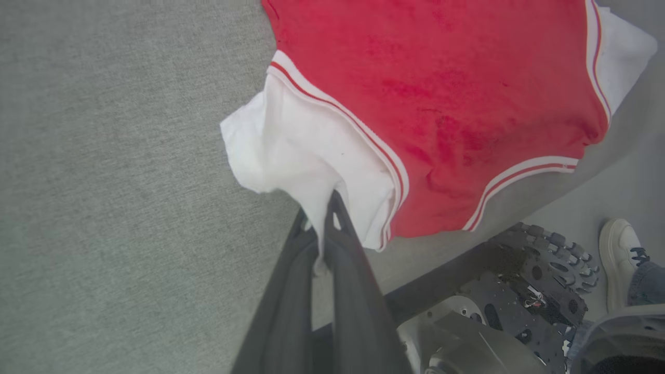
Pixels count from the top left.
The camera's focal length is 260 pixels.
### Work out how far the spot at pixel (462, 336) is from the spot at pixel (559, 168). Measure in centimetres.
Roughly 25.0 cm

### From this vantage point, how far off is the spot at pixel (183, 331)? Measure in centimetres.
Roughly 15.1 cm

### Any idea how far the spot at pixel (500, 212) is from the spot at pixel (183, 331)? Measure in centimetres.
Roughly 25.9 cm

